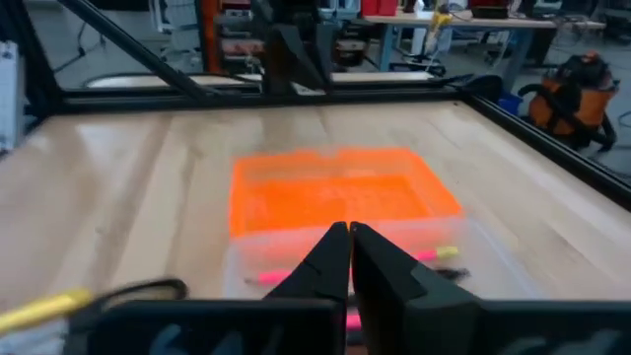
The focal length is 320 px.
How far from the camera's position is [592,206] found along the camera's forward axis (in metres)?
0.36

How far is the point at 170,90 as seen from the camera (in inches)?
21.07

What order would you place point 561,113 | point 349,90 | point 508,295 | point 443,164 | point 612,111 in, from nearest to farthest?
point 508,295
point 443,164
point 349,90
point 561,113
point 612,111

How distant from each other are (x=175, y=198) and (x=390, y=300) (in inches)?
12.77

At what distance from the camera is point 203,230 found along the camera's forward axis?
30.6 cm

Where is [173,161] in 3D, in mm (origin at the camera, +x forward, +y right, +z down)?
(401, -182, -22)

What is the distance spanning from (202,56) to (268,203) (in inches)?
85.23

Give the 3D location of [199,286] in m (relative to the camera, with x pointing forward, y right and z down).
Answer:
(0.255, -0.095, 0.086)

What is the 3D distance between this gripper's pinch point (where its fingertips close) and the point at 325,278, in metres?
0.04

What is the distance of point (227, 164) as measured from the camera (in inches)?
15.79

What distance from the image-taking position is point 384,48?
2.40m

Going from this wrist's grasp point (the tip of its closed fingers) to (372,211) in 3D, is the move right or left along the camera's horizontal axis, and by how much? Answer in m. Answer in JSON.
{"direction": "right", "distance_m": 0.046}

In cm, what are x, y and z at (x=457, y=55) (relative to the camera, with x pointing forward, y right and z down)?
(372.9, 163.8, -144.1)

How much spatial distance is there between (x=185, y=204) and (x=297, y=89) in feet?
1.01

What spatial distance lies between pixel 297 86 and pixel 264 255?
381 millimetres

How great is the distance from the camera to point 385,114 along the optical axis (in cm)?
54.6

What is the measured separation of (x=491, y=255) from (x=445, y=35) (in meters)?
3.42

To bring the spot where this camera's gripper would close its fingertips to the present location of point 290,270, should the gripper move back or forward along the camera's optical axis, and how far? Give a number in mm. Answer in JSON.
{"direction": "forward", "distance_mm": 158}

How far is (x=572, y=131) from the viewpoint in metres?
2.18

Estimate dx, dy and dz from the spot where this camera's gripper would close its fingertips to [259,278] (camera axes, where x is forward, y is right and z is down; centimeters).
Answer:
(14.9, -5.7, 6.2)

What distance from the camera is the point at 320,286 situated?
63 mm

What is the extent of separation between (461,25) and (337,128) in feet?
6.72

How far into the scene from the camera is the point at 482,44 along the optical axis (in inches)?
158.75

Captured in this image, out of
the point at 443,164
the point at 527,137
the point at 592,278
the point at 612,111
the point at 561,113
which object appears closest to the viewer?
the point at 592,278

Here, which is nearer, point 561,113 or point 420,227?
point 420,227

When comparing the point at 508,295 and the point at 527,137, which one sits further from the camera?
the point at 527,137
